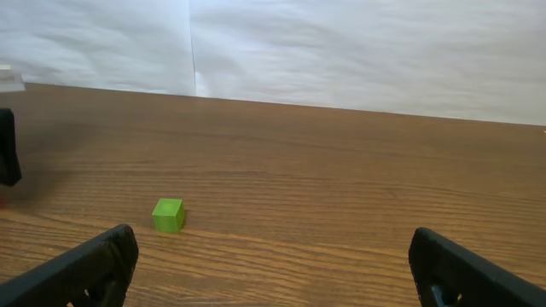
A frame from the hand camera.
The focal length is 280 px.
would the green cube be more than 2 cm across
(Y/N) Y
From where this photo was taken, how far away is the green cube? Give it in cm. 30.5 cm
